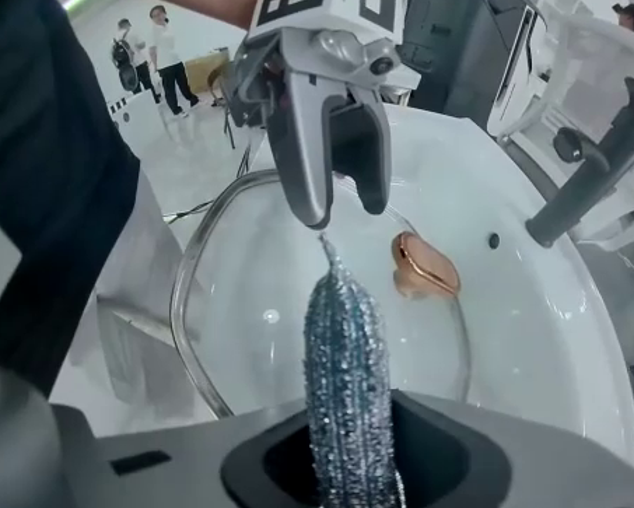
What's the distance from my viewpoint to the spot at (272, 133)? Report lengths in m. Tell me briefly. I'd say 0.129 m.
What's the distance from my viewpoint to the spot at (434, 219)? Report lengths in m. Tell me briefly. I'd say 0.314 m.
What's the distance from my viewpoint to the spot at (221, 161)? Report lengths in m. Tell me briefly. I'd say 1.557 m.
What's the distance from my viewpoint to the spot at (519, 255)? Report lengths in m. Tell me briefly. I'd say 0.163 m.
